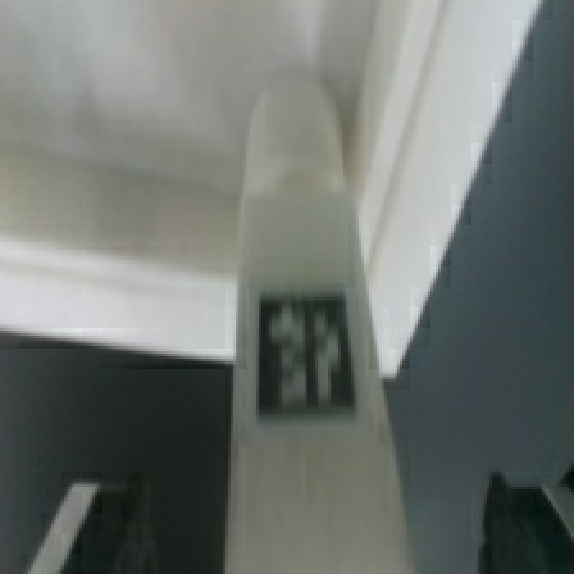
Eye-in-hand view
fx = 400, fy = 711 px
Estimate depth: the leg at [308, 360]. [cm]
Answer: It's about 8.0 cm away.
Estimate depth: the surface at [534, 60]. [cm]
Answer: It's about 13.8 cm away.
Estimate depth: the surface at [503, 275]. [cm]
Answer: It's about 18.4 cm away.
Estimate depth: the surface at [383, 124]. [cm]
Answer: It's about 11.4 cm away.
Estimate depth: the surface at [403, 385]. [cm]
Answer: It's about 22.0 cm away.
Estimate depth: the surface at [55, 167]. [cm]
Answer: It's about 14.9 cm away.
